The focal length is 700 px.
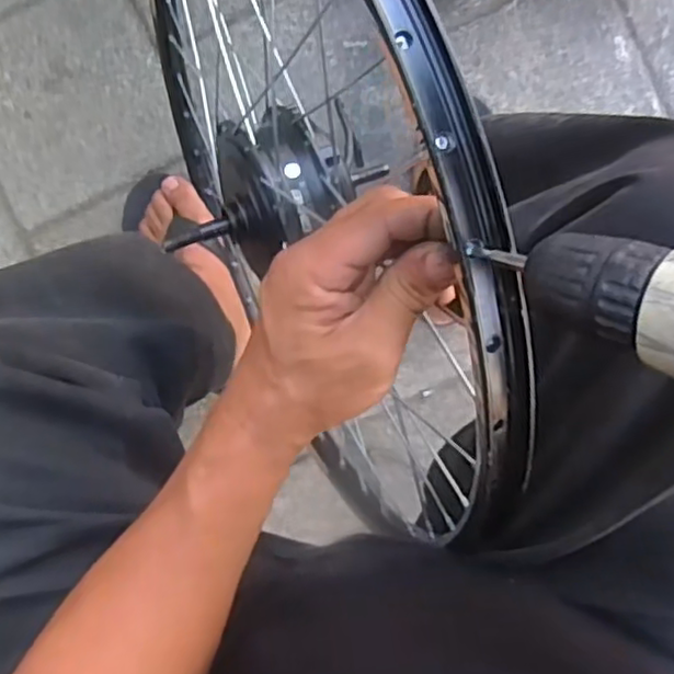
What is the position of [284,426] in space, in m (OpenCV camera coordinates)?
(-0.026, 0.041, 0.340)

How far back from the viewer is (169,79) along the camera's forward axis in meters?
0.710

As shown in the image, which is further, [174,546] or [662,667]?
[662,667]

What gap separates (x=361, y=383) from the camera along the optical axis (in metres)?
0.327

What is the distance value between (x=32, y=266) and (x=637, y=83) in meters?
0.667

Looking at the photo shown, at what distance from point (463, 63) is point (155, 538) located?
2.089ft

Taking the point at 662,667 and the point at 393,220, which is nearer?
the point at 393,220

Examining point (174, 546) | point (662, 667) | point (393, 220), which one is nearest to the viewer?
point (393, 220)

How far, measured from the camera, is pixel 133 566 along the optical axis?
0.347m

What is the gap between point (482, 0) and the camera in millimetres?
770

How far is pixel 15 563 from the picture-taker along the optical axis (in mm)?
380

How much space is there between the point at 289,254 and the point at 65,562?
0.231 m

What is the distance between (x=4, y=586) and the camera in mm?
376

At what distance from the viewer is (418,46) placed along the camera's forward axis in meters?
0.290

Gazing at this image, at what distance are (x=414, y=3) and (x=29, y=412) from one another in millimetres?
299

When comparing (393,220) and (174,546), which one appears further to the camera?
(174,546)

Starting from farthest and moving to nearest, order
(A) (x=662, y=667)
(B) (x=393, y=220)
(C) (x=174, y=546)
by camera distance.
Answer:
(A) (x=662, y=667), (C) (x=174, y=546), (B) (x=393, y=220)

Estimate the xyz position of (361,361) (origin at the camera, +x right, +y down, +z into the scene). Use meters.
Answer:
(0.009, 0.009, 0.321)

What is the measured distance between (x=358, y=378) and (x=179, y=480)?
10.5 centimetres

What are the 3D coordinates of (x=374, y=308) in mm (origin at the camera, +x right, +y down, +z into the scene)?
(16, -14, 326)

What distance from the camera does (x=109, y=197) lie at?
784 mm

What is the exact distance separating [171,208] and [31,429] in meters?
0.408

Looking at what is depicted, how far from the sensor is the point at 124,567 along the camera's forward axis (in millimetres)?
348
